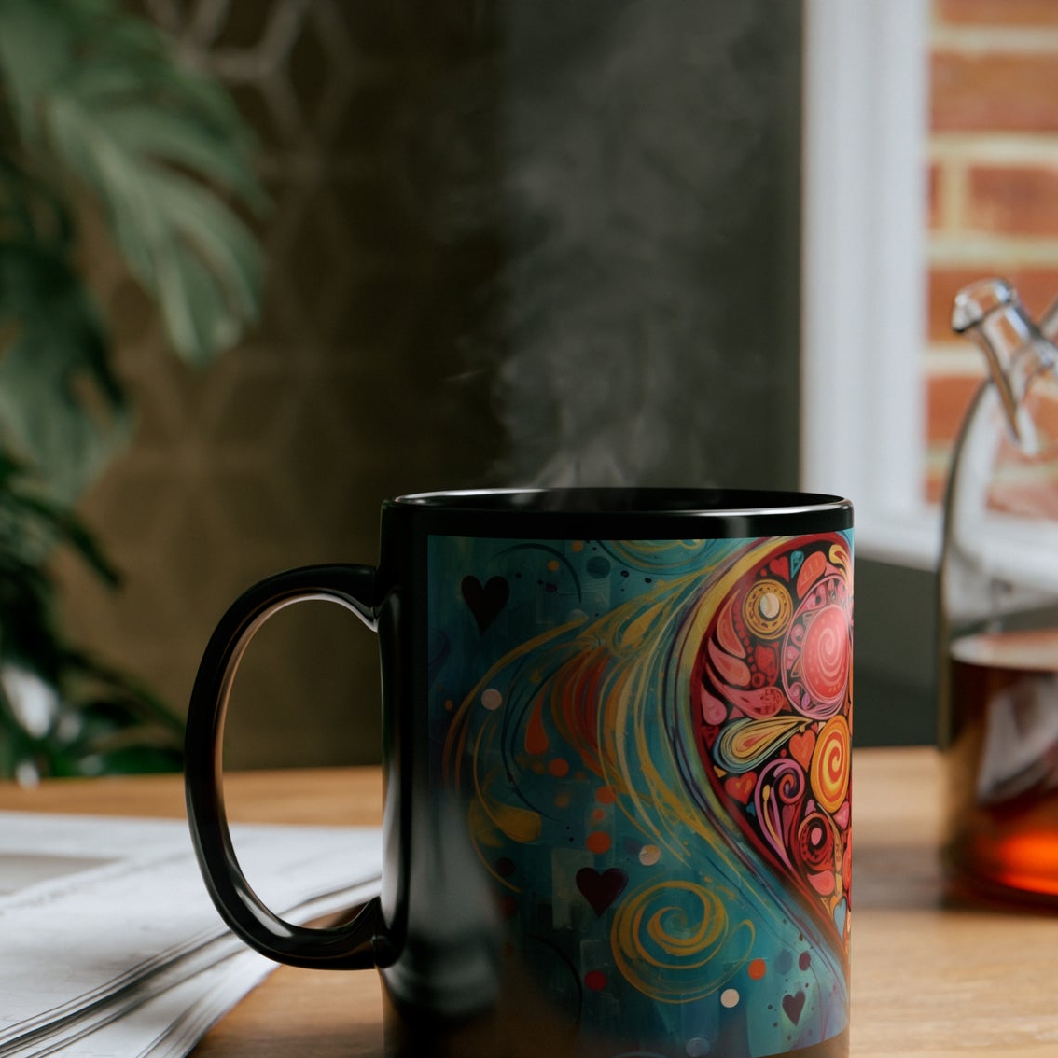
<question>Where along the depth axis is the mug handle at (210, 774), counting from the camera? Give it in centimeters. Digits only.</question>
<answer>44.4</answer>
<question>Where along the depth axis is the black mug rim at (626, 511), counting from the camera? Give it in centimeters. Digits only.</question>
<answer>44.0</answer>
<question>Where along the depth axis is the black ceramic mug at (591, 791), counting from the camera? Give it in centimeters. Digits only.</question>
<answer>41.9</answer>
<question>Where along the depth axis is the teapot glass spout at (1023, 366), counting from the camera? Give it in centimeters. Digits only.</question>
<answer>57.6</answer>
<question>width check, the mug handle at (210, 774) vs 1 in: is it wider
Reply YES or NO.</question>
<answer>YES.</answer>
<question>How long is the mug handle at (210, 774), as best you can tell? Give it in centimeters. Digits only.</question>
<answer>6.6</answer>
